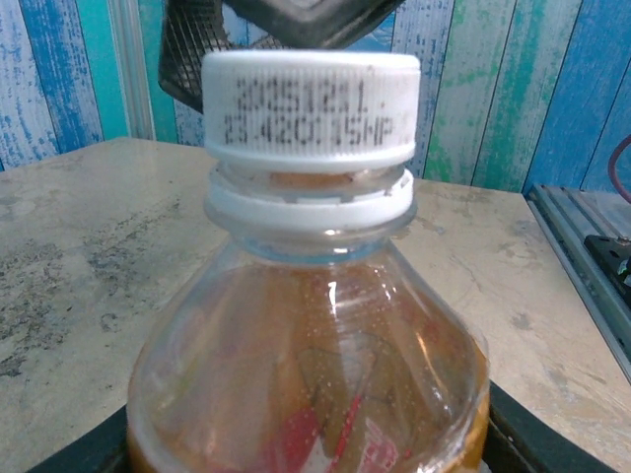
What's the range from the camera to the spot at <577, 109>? 56.1 centimeters.
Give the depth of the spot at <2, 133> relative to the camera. 53.2 centimeters.
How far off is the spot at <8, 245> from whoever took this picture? 35.5 centimeters.
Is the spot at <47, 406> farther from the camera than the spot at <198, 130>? No.
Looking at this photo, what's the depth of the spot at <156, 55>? 71.0 centimeters.
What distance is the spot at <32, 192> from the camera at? 46.7 centimeters.
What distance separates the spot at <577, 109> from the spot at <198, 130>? 64.5 centimeters.
